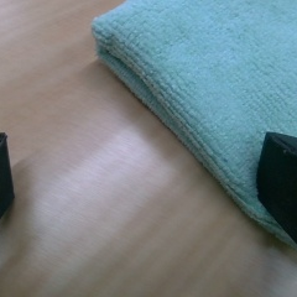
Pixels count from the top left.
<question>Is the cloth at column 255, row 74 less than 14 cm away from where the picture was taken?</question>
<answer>yes</answer>
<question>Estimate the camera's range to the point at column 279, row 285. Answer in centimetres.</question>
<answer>approx. 9.6 cm</answer>
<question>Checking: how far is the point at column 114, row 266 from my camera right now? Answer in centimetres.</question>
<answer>approx. 9.0 cm</answer>
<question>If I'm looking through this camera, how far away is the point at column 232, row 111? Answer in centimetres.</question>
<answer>approx. 10.1 cm</answer>
